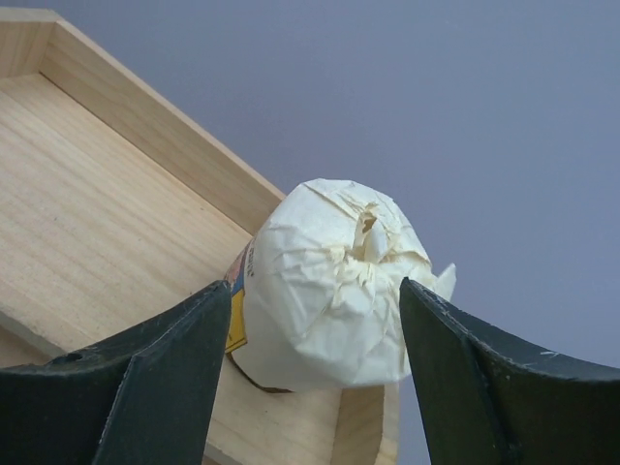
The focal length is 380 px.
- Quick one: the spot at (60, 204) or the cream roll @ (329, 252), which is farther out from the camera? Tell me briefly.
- The spot at (60, 204) is further.
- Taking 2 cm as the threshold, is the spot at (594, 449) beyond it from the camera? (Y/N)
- Y
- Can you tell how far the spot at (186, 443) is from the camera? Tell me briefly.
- Maybe 9.9 cm.
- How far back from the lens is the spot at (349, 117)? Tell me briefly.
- Approximately 48.0 cm.
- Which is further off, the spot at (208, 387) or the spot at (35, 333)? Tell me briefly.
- The spot at (35, 333) is farther.
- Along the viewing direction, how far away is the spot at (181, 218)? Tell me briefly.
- The camera is 32.9 cm from the spot at (181, 218).
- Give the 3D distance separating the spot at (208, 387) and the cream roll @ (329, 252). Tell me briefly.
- I get 11.0 cm.
